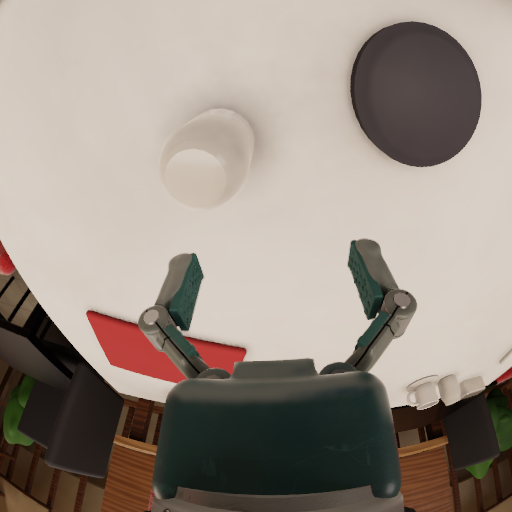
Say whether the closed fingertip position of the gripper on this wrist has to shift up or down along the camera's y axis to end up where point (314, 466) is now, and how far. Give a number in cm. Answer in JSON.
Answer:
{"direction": "down", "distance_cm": 4.1}

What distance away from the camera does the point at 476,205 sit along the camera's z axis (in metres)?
0.24

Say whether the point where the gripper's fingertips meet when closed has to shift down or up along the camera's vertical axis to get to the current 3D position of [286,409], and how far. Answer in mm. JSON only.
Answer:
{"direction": "down", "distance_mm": 33}

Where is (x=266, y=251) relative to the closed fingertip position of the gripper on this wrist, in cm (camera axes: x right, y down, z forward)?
(0.4, -0.6, 18.9)

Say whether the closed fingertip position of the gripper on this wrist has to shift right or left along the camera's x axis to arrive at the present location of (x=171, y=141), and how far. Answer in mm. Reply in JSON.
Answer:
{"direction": "left", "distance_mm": 62}

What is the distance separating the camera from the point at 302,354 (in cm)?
46.7

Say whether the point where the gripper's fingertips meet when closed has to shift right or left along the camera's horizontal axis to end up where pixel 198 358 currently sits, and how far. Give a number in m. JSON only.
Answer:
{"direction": "left", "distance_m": 0.027}

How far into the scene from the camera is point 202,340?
1.452 feet

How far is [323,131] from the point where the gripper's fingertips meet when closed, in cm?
15.8

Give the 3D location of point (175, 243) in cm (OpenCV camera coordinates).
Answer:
(-9.9, -1.5, 30.9)

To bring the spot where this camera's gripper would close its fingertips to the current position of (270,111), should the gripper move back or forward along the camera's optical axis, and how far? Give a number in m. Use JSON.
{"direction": "forward", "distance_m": 0.086}

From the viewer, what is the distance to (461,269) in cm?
31.0

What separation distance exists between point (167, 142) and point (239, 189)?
58mm

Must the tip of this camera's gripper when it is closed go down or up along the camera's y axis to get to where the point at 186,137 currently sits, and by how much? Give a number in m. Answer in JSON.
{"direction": "up", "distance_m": 0.072}

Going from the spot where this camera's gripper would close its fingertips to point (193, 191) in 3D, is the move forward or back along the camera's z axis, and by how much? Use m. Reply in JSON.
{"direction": "forward", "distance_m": 0.039}

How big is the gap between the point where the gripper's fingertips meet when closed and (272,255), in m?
0.19

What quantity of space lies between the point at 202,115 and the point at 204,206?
0.08 meters

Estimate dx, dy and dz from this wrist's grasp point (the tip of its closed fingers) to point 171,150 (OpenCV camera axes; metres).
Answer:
(-0.060, -0.065, 0.024)

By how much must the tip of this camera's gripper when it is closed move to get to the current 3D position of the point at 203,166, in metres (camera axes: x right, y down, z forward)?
(-0.040, -0.055, 0.028)

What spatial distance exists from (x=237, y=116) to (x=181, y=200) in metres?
0.09
